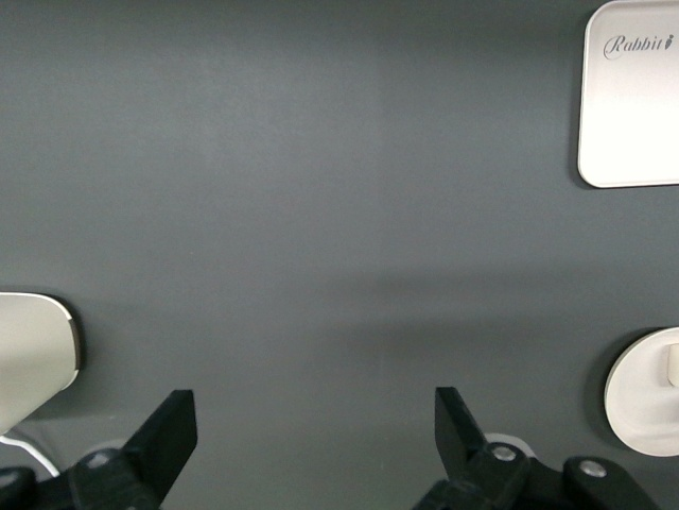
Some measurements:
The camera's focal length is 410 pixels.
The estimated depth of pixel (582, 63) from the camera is 20.0 inches.
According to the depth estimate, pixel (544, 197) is 21.1 inches from the camera.
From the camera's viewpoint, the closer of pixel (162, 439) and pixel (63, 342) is pixel (162, 439).
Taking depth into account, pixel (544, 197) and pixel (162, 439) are 21.3 inches apart.
